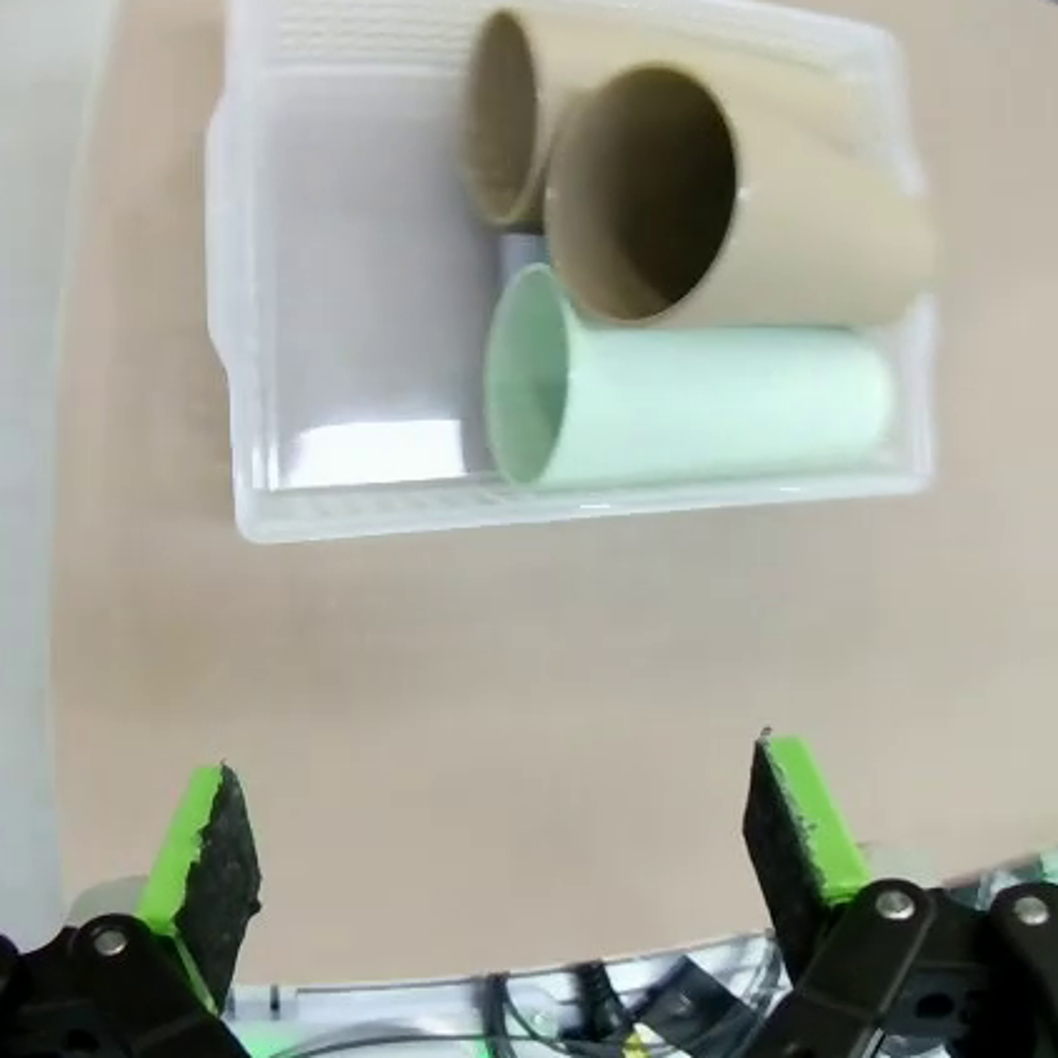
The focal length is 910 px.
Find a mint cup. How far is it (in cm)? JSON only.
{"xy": [696, 401], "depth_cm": 31.4}
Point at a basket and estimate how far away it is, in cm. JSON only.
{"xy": [346, 263], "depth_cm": 36.8}
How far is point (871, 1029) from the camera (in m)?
0.079
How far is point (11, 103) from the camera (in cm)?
85.2
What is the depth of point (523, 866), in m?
0.401
